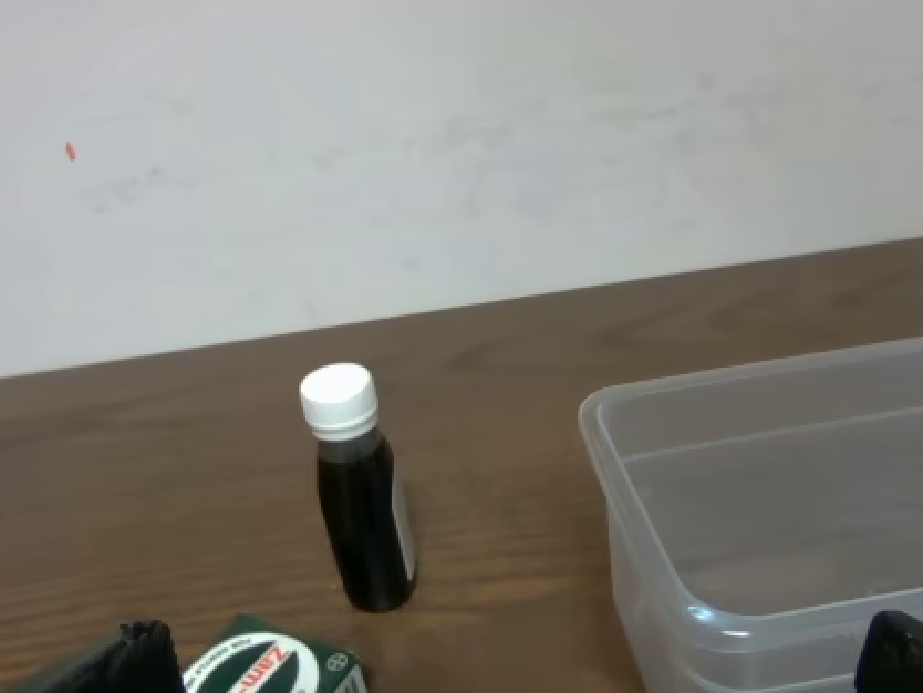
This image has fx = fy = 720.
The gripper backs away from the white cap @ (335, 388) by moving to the right.
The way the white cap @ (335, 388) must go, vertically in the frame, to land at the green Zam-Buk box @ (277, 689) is down.
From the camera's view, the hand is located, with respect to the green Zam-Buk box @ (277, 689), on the right.
